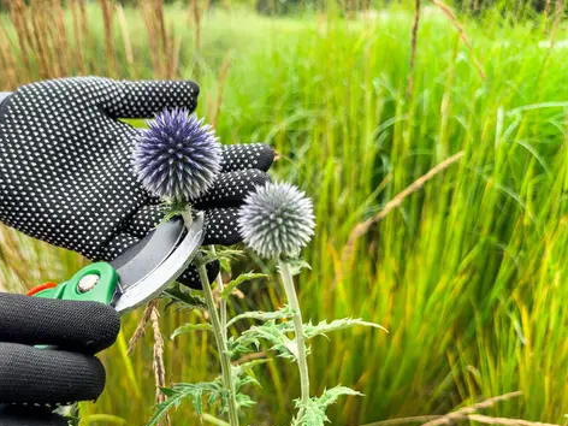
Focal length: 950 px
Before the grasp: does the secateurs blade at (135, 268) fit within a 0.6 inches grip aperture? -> No.
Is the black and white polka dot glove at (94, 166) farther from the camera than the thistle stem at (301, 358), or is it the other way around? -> black and white polka dot glove
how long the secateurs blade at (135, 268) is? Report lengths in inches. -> 4.0
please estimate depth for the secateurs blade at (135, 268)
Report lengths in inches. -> 21.4
